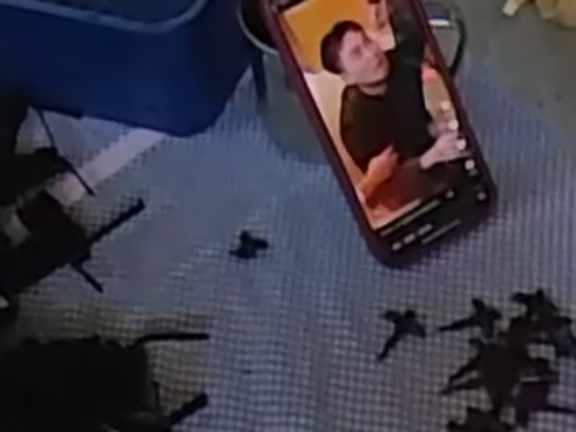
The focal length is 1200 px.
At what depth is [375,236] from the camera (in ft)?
2.093

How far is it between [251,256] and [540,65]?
1307mm

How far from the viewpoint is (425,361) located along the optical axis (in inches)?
23.73

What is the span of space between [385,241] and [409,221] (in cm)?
1.6

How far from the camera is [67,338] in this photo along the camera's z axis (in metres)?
0.634

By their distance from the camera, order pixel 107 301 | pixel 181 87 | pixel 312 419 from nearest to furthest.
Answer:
pixel 312 419 < pixel 107 301 < pixel 181 87

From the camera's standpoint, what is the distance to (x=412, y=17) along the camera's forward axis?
63.1 cm

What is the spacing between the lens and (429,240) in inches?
25.34

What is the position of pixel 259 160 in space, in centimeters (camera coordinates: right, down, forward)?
(-1.6, -3.2, 70.7)

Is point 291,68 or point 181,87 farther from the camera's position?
point 181,87

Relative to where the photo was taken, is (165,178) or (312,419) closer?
(312,419)

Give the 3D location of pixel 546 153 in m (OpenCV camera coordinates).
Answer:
(0.154, -0.037, 0.712)

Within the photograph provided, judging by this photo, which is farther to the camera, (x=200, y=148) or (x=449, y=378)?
(x=200, y=148)

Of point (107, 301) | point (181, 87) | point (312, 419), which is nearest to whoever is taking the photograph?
point (312, 419)

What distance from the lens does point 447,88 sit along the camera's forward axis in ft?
2.092

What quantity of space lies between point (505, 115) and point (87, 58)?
0.810 feet

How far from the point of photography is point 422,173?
0.633m

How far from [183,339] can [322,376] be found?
0.250ft

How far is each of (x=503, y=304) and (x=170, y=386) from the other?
175 mm

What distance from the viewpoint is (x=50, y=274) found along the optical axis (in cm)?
66.1

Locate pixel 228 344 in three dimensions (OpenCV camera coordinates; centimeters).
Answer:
(-3.1, 6.7, 62.2)

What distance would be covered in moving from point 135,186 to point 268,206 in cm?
8.2

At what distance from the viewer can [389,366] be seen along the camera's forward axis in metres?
0.605
